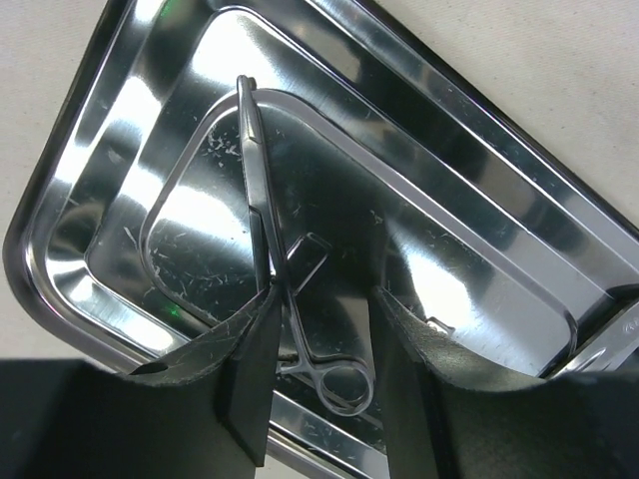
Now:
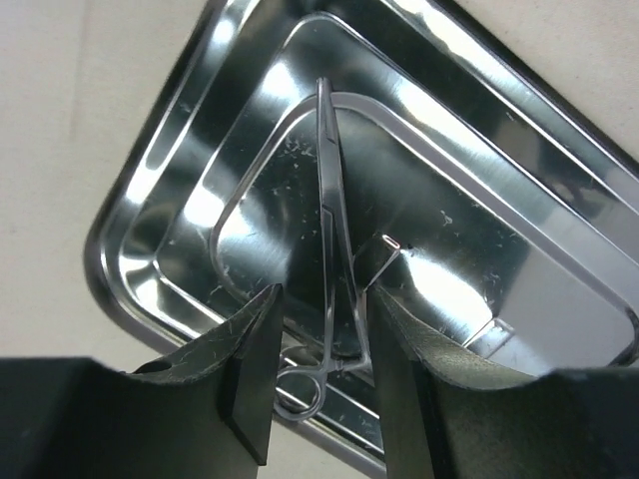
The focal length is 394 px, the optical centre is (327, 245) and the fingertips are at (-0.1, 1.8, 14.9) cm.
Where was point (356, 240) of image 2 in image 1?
[286, 242]
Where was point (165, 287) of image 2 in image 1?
[97, 290]
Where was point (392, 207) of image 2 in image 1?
[321, 207]
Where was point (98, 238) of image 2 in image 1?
[19, 240]
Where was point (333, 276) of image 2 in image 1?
[264, 278]
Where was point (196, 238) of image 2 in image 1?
[125, 238]
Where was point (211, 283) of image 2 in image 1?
[143, 285]
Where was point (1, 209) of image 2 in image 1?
out of view
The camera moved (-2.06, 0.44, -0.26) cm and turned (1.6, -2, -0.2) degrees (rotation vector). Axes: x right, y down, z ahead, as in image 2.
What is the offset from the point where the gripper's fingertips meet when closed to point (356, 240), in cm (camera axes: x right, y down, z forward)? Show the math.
Match in image 1: (286, 242)
Lens distortion: small
Without the rotation = (286, 242) rotated by (-1.6, 2, 0.2) degrees = (300, 253)
Shift in x = 300 - 356 = -56 px
Pixels from centre = 300 - 327 = -27 px
Depth = (focal length * move right - pixels from centre * move ahead) / shift = (394 * (-2.06) - (-27) * (-0.26)) / (-56) = (-811.64 - 7.02) / (-56) = -818.66 / (-56) = 14.6 cm
Right of the camera = (x - centre x) * depth / focal length = (356 - 327) * 14.6 / 394 = 1.1 cm
Down from the camera = (y - centre y) * depth / focal length = (240 - 245) * 14.6 / 394 = -0.2 cm
Offset = (right, down, depth) - fingertips = (1.1, -0.2, 14.6) - (-0.1, 1.8, 14.9) = (1.2, -2.0, -0.3) cm
Between the fingers? maybe
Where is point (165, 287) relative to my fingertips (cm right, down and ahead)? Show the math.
Match in image 1: (97, 290)
Lens distortion: small
Without the rotation = (97, 290) rotated by (-1.6, 2, 0.2) degrees = (114, 299)
Shift in x = 114 - 165 = -51 px
Pixels from centre = 114 - 327 = -213 px
Depth = (focal length * move right - pixels from centre * move ahead) / shift = (394 * (-2.06) - (-213) * (-0.26)) / (-51) = (-811.64 - 55.38) / (-51) = -867.02 / (-51) = 17.0 cm
Right of the camera = (x - centre x) * depth / focal length = (165 - 327) * 17.0 / 394 = -7.0 cm
Down from the camera = (y - centre y) * depth / focal length = (287 - 245) * 17.0 / 394 = 1.8 cm
Offset = (right, down, depth) - fingertips = (-7.0, 1.8, 17.0) - (-0.1, 1.8, 14.9) = (-6.9, 0.0, 2.1) cm
Between the fingers? no
